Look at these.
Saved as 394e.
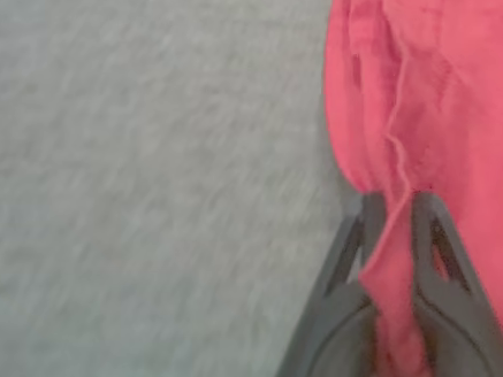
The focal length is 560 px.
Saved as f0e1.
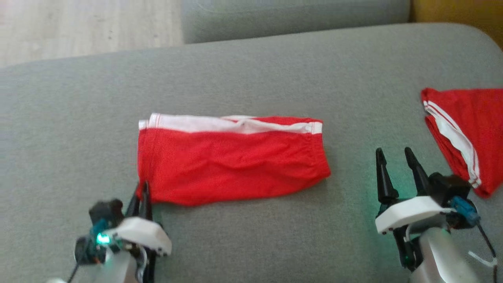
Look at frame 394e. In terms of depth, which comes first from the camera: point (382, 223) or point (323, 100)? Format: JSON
{"answer": "point (382, 223)"}
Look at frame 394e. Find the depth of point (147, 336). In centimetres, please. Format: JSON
{"answer_cm": 11.0}
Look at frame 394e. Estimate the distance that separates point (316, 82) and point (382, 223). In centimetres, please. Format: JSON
{"answer_cm": 6.6}
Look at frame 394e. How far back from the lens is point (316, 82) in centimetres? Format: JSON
{"answer_cm": 15.0}
